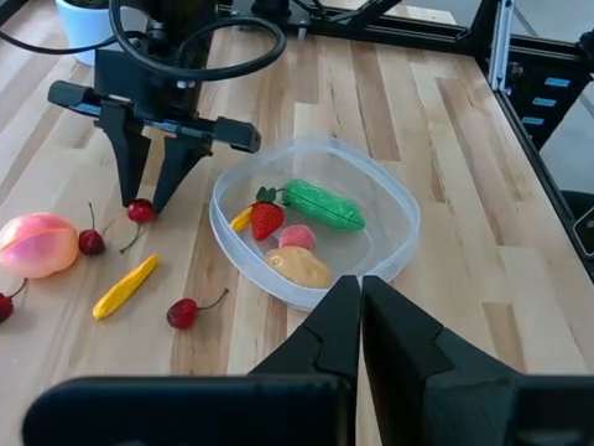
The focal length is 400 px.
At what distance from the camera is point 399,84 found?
23.74 inches

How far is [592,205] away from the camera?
1.491ft

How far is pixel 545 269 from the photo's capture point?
0.398m

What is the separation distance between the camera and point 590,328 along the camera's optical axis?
1.169 ft

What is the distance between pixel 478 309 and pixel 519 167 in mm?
241

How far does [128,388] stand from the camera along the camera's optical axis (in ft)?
0.113

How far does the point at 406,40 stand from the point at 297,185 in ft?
1.406

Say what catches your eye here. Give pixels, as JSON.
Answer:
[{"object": "clear round tupperware", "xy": [314, 223]}]

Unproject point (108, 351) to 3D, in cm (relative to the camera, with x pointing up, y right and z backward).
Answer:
(-9.8, -14.3, -31.5)

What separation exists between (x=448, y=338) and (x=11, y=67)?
63.8 cm

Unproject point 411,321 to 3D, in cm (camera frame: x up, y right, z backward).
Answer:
(-1.9, 2.2, -7.4)

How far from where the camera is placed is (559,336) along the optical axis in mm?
349

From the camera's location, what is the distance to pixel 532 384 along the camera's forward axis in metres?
0.033

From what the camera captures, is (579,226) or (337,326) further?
(579,226)

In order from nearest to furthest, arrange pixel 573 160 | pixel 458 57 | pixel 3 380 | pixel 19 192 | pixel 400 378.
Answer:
pixel 400 378 < pixel 3 380 < pixel 19 192 < pixel 458 57 < pixel 573 160

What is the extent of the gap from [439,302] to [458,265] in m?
0.052

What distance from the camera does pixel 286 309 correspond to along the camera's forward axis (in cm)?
34.9
